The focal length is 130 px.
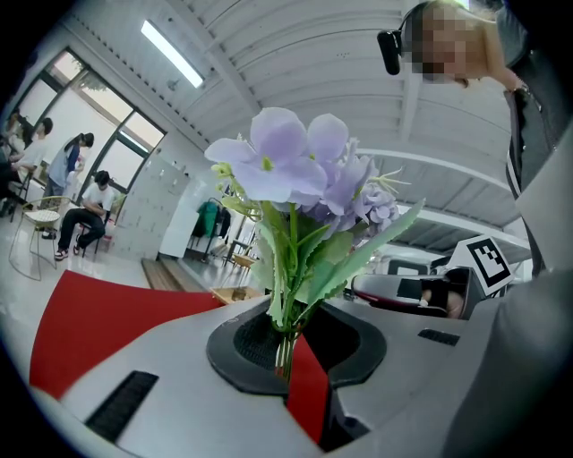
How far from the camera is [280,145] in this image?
7.0 centimetres

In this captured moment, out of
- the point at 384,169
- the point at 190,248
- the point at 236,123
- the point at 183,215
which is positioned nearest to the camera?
the point at 384,169

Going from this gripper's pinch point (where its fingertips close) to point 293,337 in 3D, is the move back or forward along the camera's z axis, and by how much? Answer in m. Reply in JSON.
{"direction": "back", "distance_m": 0.023}

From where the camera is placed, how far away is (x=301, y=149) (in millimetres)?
72

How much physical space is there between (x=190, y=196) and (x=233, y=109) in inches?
76.30

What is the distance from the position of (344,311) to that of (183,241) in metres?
3.12

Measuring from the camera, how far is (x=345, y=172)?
3.08 inches

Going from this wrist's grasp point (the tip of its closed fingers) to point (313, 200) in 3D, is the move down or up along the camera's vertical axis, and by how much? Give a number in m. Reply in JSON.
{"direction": "up", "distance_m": 0.069}

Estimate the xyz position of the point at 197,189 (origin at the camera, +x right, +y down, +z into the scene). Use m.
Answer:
(-2.112, -0.887, 2.643)

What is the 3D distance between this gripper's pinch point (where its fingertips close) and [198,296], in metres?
0.54

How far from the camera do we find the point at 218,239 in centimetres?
328.0

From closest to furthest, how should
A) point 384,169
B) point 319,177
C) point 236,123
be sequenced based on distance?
point 319,177 < point 384,169 < point 236,123

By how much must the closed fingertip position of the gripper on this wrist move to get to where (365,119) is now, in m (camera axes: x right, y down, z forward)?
(0.931, -1.430, 1.193)

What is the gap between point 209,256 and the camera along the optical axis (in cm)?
308.9

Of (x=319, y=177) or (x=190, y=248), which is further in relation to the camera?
(x=190, y=248)

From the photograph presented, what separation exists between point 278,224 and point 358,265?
0.06 m

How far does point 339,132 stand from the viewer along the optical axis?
0.233 feet

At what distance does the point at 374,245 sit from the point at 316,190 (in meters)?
0.05

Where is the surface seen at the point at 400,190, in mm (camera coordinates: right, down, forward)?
(959, -329, 976)

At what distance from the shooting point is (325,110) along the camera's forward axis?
1399mm

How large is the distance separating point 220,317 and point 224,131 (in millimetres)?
3123

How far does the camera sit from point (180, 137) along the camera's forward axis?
202.1 cm

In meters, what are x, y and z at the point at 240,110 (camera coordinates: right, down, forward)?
(-0.795, -1.856, 1.654)

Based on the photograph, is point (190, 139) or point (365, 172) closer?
point (365, 172)

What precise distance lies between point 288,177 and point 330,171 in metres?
0.03

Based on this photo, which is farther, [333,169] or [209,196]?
[209,196]

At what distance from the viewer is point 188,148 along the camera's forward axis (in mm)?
2252
